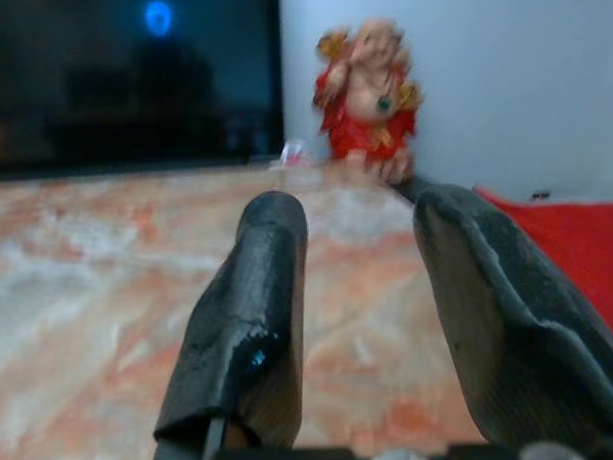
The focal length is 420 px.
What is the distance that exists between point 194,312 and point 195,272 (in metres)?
0.39

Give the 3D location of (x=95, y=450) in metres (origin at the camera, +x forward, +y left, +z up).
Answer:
(0.251, 0.127, -0.132)

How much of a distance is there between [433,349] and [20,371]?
31.6 cm

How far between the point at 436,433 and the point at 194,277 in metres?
0.28

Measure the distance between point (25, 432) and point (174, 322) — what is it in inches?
5.05

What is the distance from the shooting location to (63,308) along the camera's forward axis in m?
0.39

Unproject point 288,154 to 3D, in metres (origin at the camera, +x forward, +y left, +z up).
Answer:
(1.266, 0.057, 0.233)

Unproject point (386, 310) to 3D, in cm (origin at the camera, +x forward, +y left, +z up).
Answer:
(37.8, -7.3, -7.3)

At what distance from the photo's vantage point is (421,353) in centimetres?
32.5

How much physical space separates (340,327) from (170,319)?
5.97 inches

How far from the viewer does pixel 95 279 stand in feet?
1.44

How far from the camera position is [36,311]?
1.270 ft

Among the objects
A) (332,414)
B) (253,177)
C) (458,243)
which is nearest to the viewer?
(458,243)

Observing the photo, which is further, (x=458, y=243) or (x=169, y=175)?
(x=169, y=175)

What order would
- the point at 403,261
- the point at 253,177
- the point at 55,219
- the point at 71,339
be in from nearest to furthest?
1. the point at 71,339
2. the point at 403,261
3. the point at 55,219
4. the point at 253,177

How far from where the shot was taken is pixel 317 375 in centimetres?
30.4

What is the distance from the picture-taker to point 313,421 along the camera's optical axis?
267 mm

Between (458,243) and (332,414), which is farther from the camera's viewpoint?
(332,414)

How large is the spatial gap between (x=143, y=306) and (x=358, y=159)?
0.94m

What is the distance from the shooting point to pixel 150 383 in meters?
0.30

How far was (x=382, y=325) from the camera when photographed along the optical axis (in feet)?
1.17

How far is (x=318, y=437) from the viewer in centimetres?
25.6

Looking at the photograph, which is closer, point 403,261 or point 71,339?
point 71,339
